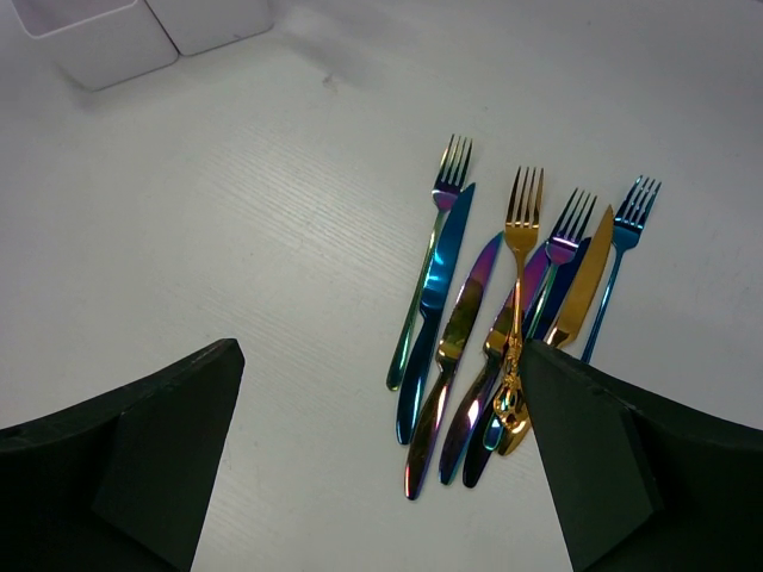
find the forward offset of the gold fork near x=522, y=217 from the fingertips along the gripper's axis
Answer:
~21 cm
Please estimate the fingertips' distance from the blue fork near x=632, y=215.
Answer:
~31 cm
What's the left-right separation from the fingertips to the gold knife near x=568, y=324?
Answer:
14 cm right
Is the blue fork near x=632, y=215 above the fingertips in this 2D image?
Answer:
yes
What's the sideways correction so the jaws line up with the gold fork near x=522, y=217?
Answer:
12 cm right
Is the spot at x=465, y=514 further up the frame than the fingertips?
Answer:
no
